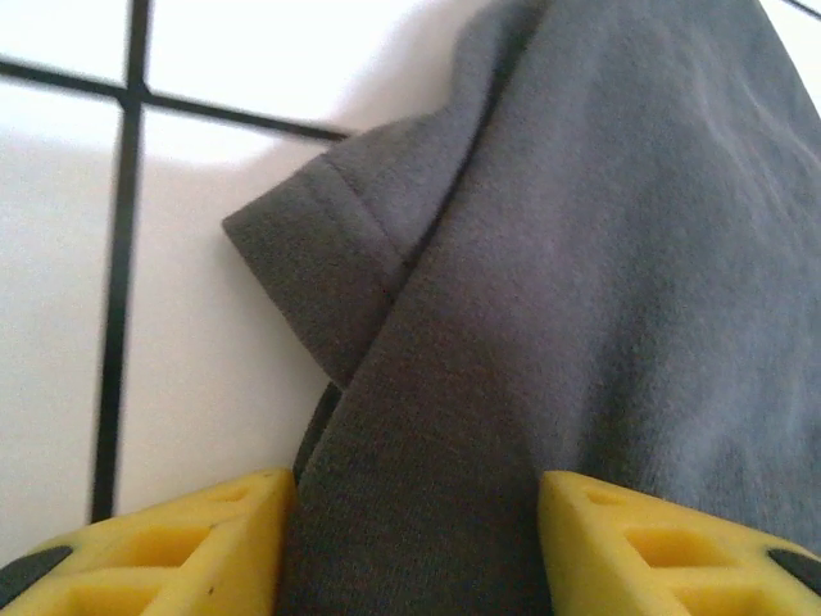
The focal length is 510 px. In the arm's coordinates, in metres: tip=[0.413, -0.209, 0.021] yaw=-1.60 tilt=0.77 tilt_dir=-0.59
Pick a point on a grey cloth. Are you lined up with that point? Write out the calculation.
Grey cloth: pixel (557, 270)
Spot straight below the gripper: (415, 495)
Gap right in the image ~ 0.030 m
Gap up in the image ~ 0.045 m
Image right, in the arm's axes = (cos(yaw), sin(yaw)) = (cos(-1.60), sin(-1.60)) = (-0.029, -1.000)
Image up, in the arm's axes = (-sin(yaw), cos(yaw)) = (1.000, -0.029)
Move = gap right * image right + gap up * image up = 0.030 * (-0.029, -1.000) + 0.045 * (1.000, -0.029) = (0.044, -0.031) m
New position = tip + move = (0.413, -0.209) + (0.044, -0.031) = (0.457, -0.240) m
Length of the move = sqrt(0.044**2 + (-0.031)**2) = 0.054 m
Lined up (within 0.02 m)? 0.054 >= 0.02, so no
